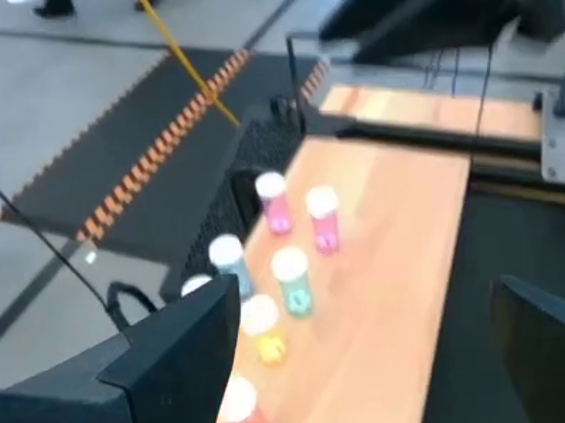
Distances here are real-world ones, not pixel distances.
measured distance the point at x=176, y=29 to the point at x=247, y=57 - 716 mm
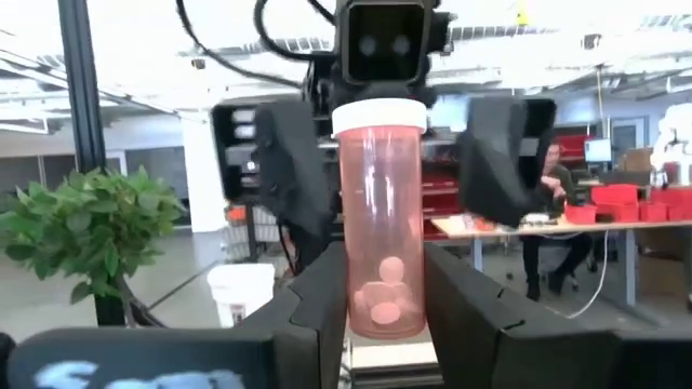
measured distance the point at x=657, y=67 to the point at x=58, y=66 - 6932 mm
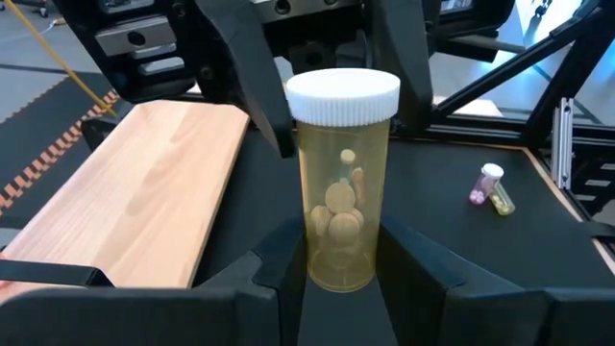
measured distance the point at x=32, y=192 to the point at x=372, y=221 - 1966 mm
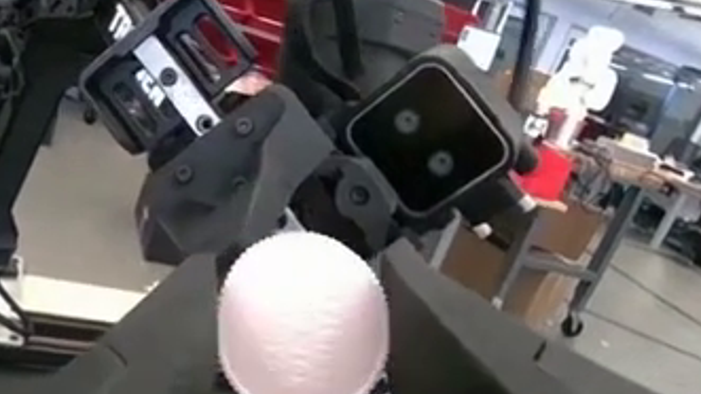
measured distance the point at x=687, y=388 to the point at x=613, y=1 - 3119 mm
